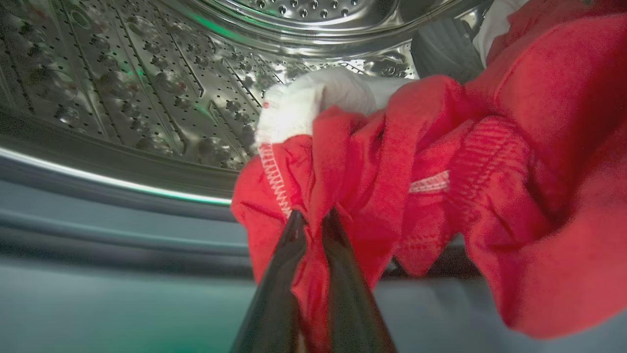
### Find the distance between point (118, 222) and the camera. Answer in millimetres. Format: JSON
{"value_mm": 108}

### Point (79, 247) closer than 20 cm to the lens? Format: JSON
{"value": true}

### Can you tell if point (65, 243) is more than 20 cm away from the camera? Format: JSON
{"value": false}

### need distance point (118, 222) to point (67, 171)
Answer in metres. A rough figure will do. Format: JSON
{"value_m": 0.03}

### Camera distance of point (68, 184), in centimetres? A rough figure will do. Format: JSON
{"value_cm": 10}

